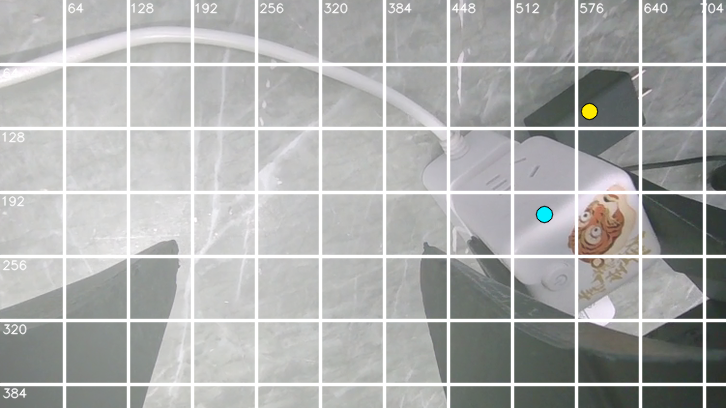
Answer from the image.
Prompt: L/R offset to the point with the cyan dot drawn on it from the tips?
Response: With respect to the gripper tips, the lateral displacement of the point with the cyan dot drawn on it is 3.8 inches to the right.

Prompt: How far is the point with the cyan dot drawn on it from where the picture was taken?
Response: The point with the cyan dot drawn on it appears at a camera distance of 6.4 inches.

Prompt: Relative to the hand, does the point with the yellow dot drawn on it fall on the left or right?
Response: In the photo, the point with the yellow dot drawn on it is found to the right of the gripper.

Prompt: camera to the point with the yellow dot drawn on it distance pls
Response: Measured from the camera, the point with the yellow dot drawn on it is 8.6 inches away.

